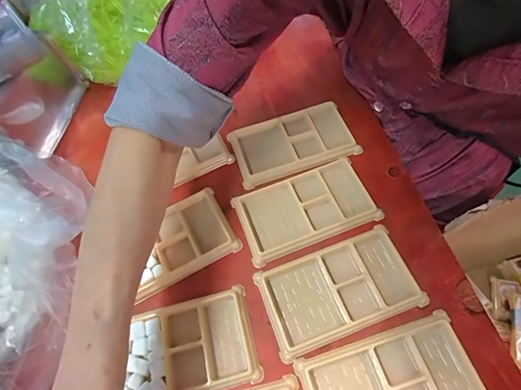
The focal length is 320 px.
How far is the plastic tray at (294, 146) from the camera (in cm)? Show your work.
Edges: (237, 162), (347, 126)
Real size ≈ 13.3 cm
Size in pixels = √((347 - 237)² + (162 - 126)²) = 116 px
Depth = focal length × real size / size in pixels = 320 × 13.3 / 116 = 36.7 cm
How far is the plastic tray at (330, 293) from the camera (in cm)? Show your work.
Edges: (270, 321), (405, 264)
Real size ≈ 13.4 cm
Size in pixels = √((405 - 270)² + (321 - 264)²) = 147 px
Depth = focal length × real size / size in pixels = 320 × 13.4 / 147 = 29.2 cm
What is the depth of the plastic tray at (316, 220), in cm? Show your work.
Edges: (244, 233), (365, 189)
Real size ≈ 13.2 cm
Size in pixels = √((365 - 244)² + (233 - 189)²) = 129 px
Depth = focal length × real size / size in pixels = 320 × 13.2 / 129 = 32.7 cm
